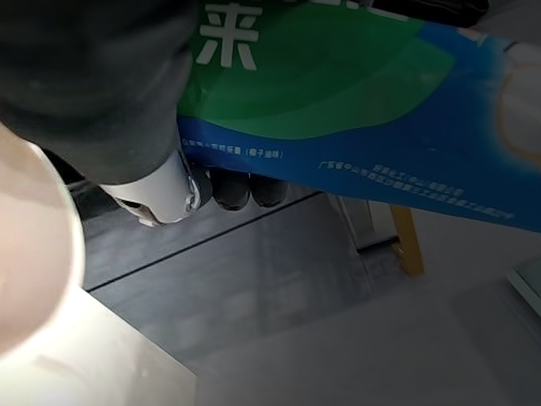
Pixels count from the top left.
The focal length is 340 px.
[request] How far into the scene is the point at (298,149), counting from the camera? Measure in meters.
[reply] 0.094 m
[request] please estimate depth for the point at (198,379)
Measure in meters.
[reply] 0.352 m
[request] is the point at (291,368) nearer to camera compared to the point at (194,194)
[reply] no
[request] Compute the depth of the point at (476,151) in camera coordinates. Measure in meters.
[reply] 0.088 m
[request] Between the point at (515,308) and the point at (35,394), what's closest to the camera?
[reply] the point at (35,394)
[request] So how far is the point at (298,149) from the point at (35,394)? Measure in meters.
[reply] 0.193 m
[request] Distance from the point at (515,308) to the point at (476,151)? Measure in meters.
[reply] 0.317 m
